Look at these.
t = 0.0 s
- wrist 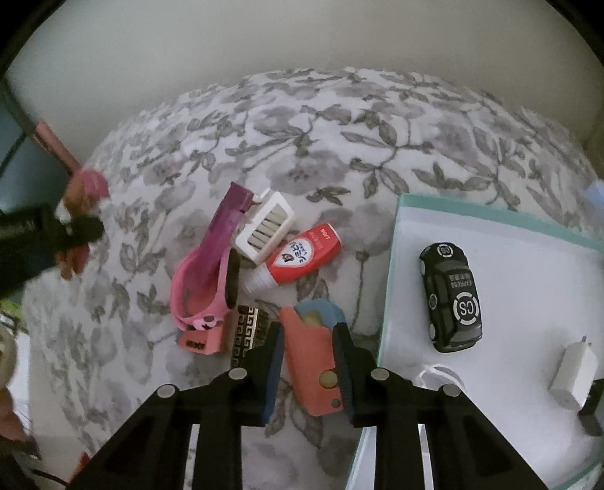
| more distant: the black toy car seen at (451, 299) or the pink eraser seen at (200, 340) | The pink eraser. |
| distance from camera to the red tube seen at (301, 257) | 16.0 cm. |
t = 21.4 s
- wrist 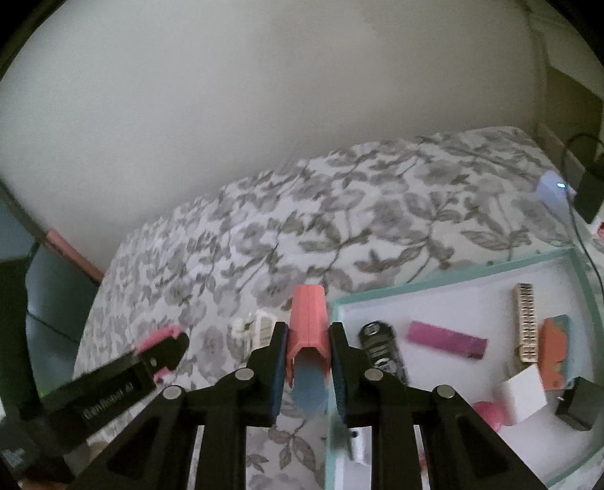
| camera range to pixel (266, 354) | 8.8 cm. |
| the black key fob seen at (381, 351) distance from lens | 17.9 cm. |
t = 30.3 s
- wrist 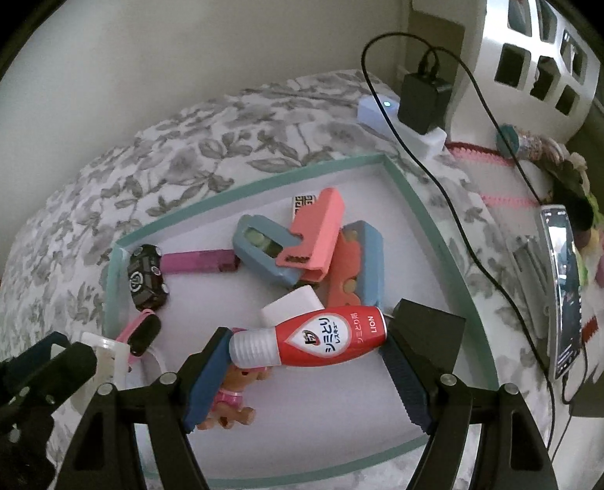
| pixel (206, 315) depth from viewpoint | 18.0 cm. |
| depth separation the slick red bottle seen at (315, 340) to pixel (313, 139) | 17.4 cm. |
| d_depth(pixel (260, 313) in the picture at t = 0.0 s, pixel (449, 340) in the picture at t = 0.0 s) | 4.1 cm. |
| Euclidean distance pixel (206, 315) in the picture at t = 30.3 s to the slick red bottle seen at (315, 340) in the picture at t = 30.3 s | 11.8 cm. |
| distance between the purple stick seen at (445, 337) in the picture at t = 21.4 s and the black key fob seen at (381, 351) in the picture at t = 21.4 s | 6.3 cm. |
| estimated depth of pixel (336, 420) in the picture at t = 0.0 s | 12.1 cm. |
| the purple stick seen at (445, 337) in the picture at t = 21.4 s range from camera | 17.6 cm. |
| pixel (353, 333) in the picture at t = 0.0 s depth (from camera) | 14.6 cm. |
